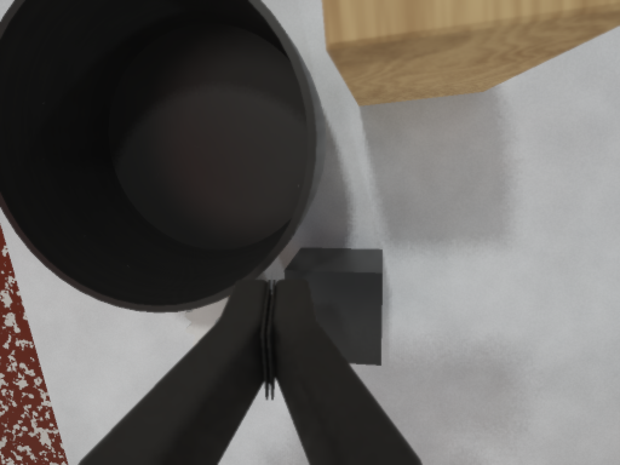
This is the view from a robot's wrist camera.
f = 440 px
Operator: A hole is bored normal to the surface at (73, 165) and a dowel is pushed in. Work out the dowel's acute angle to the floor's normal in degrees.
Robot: 85°.
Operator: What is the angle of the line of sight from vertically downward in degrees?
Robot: 15°.
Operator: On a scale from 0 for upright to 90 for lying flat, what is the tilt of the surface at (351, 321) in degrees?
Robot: 90°.
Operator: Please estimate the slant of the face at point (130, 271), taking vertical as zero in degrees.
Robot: 3°.
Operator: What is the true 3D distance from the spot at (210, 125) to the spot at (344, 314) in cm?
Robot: 9.8 centimeters.
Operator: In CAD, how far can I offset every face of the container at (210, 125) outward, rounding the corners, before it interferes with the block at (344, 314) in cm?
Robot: 0.7 centimeters.
